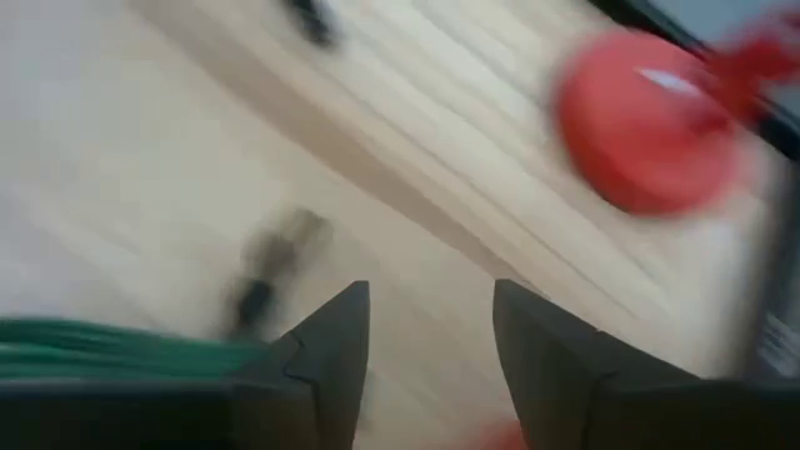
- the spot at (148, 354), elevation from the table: 0.7 inches
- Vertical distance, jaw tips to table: 4.1 inches
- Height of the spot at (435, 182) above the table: 0.0 inches
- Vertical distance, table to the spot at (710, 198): 1.0 inches
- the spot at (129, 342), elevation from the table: 0.6 inches
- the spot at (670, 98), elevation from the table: 1.0 inches
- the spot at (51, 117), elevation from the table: 0.0 inches
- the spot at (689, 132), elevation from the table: 1.1 inches
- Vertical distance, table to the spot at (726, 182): 1.0 inches
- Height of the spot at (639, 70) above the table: 1.0 inches
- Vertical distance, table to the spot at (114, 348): 0.7 inches
